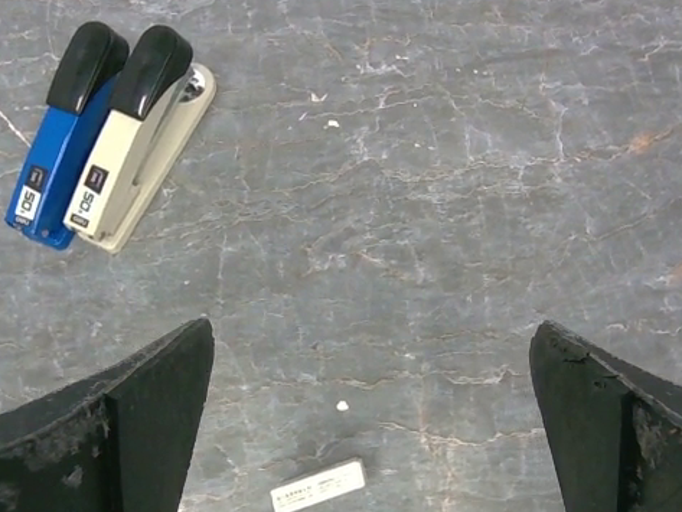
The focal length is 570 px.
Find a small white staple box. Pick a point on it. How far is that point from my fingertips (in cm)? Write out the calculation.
Where the fingertips would meet: pixel (368, 335), depth ≈ 14.9 cm
Small white staple box: pixel (342, 479), depth ≈ 33.4 cm
Ahead = object depth − fingertip depth = 33.4 − 14.9 = 18.5 cm
Right of the fingertips ≈ -1.8 cm
Down from the fingertips ≈ 10.7 cm
Distance = √(ahead² + right² + down²) = √(18.5² + (-1.8)² + 10.7²) = 21.4 cm
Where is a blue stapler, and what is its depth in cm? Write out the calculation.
Pixel: (95, 56)
Edges: (34, 240), (106, 25)
Apparent size = √((106 − 34)² + (240 − 25)²) = 227 px
True size ≈ 14.8 cm
Depth = focal length × true size ÷ apparent size = 570 × 14.8 ÷ 227 = 37.2 cm
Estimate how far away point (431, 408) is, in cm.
37.5
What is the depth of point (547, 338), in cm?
13.7
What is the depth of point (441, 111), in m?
0.425
